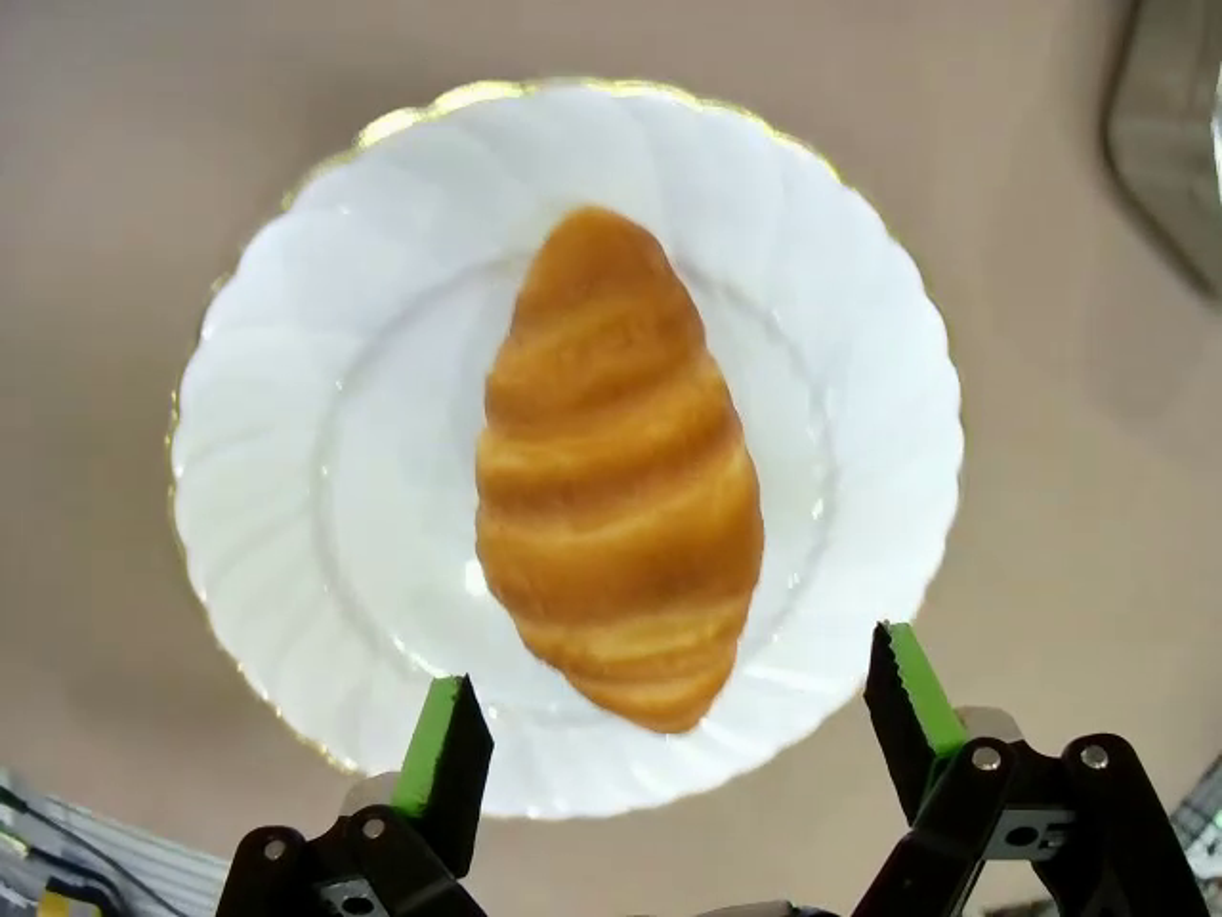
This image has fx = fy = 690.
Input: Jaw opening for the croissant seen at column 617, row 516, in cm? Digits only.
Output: 6.4
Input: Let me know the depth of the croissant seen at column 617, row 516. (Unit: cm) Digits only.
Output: 14.3
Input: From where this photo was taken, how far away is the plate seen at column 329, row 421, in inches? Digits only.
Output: 6.4
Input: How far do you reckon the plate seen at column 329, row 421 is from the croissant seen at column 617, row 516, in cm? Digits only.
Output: 7.7
